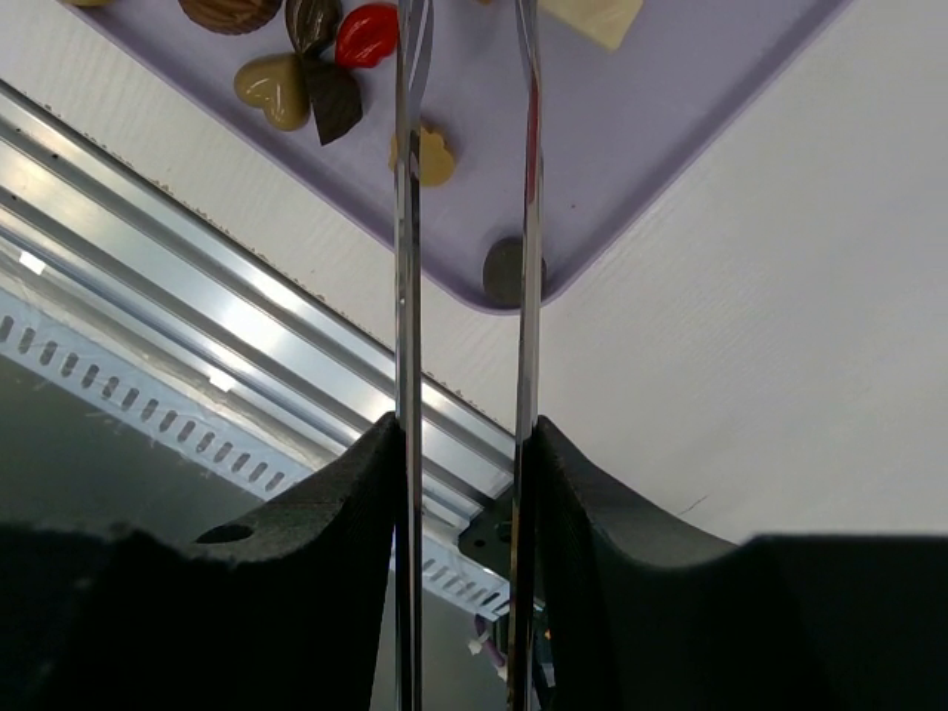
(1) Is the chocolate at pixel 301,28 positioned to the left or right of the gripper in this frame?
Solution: Should be left.
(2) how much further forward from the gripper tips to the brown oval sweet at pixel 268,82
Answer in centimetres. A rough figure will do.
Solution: The brown oval sweet at pixel 268,82: 14 cm.
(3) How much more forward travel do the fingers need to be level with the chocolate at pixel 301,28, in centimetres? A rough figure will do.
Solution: Close to 14 cm.
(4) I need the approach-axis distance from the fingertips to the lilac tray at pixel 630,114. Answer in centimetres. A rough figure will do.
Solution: 14 cm ahead.
